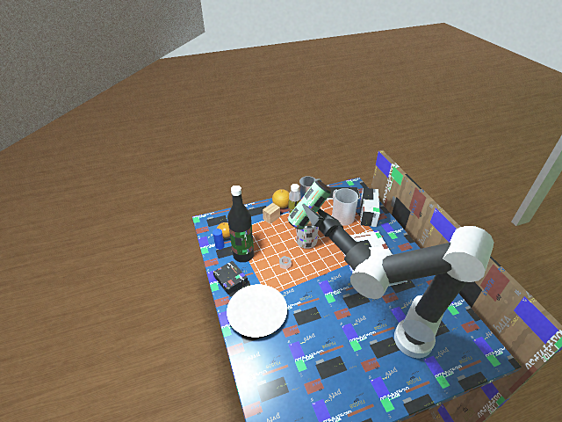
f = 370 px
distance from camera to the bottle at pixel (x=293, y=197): 1.38 meters
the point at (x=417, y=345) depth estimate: 1.01 meters
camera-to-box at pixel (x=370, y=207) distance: 1.37 meters
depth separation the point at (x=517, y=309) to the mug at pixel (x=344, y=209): 0.28 meters
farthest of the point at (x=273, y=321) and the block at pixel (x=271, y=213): the block at pixel (x=271, y=213)
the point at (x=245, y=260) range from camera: 1.27 meters
